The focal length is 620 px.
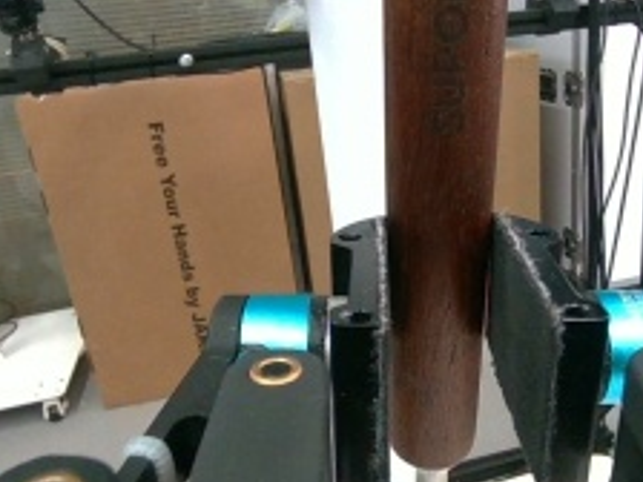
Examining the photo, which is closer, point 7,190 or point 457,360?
point 457,360

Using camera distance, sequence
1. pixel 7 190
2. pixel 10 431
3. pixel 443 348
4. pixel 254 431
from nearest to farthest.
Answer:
pixel 254 431, pixel 443 348, pixel 10 431, pixel 7 190

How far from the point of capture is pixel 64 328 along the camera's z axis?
7.855 ft

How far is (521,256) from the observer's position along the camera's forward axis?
9.1cm

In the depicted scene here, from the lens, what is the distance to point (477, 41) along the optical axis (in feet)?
0.302

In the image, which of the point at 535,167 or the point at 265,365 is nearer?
the point at 265,365

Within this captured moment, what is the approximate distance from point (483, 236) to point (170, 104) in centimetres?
170.1

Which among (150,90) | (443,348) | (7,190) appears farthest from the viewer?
(7,190)

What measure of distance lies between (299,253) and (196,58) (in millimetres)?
1020

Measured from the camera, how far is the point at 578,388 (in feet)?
0.252

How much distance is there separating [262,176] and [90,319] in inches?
26.08

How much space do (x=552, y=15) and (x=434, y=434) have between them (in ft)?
3.528

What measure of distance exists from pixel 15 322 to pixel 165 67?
73.82 inches

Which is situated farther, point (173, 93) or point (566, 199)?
point (566, 199)

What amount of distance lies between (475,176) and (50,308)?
2794mm

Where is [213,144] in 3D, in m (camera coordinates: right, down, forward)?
(-0.293, -0.267, 1.767)

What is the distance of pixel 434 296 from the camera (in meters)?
0.110

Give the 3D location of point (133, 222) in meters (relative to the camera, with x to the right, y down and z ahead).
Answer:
(-0.524, -0.052, 1.808)

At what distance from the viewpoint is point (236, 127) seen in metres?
1.760

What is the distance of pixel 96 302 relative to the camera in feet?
6.145

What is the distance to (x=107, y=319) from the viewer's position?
1.895m

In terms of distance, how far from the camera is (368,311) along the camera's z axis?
0.265 feet

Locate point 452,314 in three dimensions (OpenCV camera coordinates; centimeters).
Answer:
(2.4, 1.3, 11.2)
